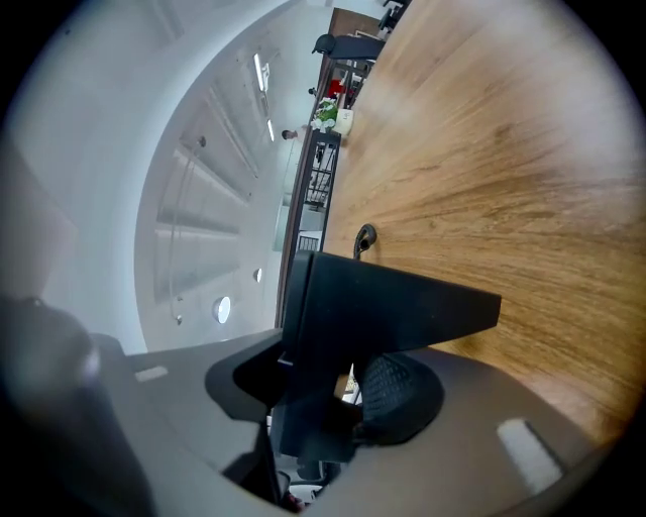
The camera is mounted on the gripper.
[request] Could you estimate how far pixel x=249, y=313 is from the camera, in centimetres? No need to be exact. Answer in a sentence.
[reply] Pixel x=249, y=313 lies at roughly 547cm from the camera.
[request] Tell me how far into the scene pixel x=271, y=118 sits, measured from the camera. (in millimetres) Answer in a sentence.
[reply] The distance between the lens and pixel x=271, y=118 is 3738mm.
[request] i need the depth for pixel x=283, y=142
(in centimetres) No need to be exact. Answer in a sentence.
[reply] Measured from the camera, pixel x=283, y=142 is 438cm away.
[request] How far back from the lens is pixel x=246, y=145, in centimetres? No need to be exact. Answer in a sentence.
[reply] In camera coordinates, pixel x=246, y=145 has a depth of 390cm.
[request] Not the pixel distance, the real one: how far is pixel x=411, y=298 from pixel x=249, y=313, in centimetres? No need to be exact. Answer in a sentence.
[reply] The distance separating pixel x=411, y=298 and pixel x=249, y=313 is roughly 656cm.
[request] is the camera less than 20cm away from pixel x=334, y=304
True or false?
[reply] true
